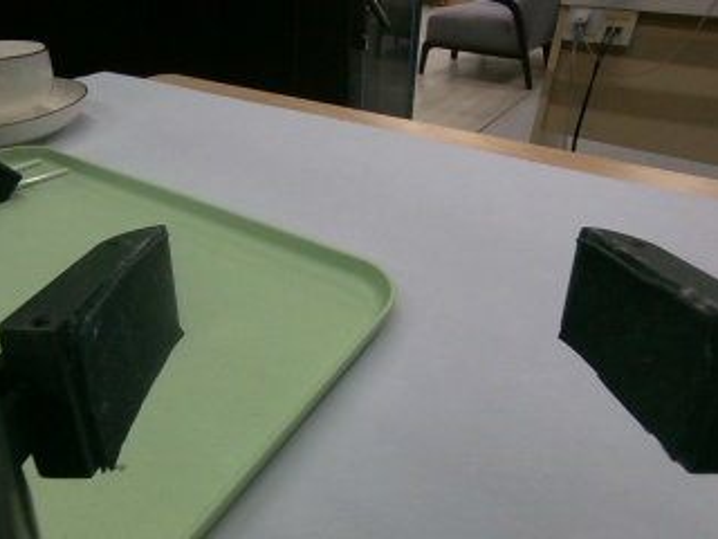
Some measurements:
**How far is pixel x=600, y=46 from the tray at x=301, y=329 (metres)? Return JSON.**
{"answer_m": 1.494}

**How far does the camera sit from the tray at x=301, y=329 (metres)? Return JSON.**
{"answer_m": 0.245}

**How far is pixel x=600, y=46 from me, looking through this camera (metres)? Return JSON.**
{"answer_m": 1.384}

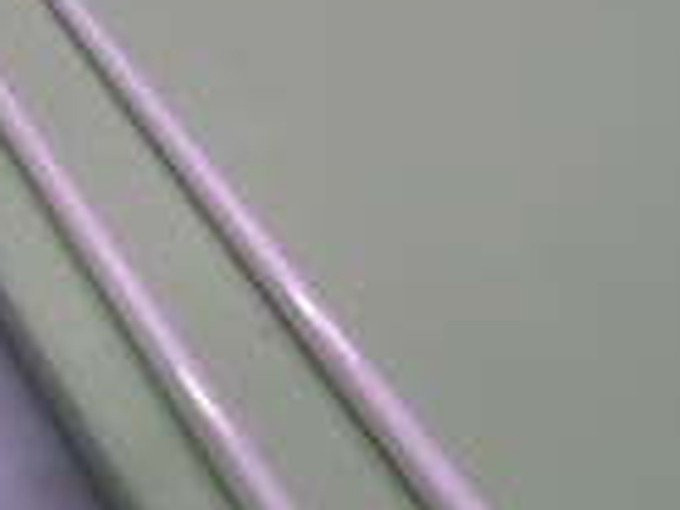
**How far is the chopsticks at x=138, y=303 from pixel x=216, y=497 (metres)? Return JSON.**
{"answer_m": 0.036}

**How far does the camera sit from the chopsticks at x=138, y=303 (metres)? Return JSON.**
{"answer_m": 0.184}

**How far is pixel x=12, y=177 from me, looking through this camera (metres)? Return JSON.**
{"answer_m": 0.188}

